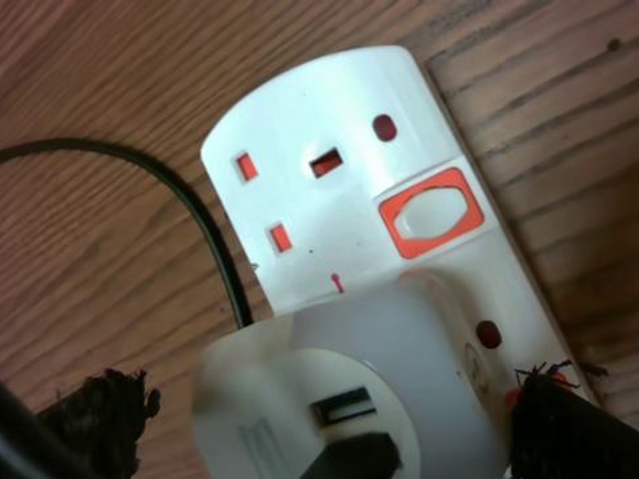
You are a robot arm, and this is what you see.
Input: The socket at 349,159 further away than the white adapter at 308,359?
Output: Yes
